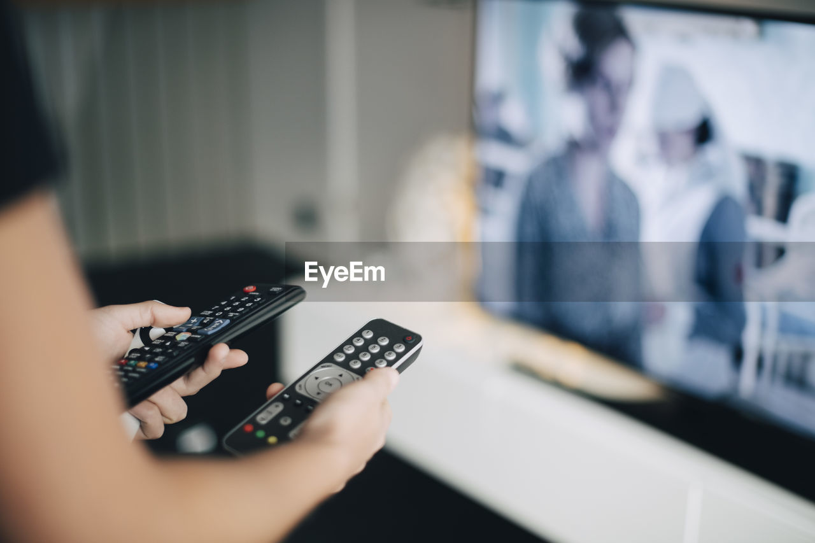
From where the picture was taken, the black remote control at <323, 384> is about 74.2 centimeters away.
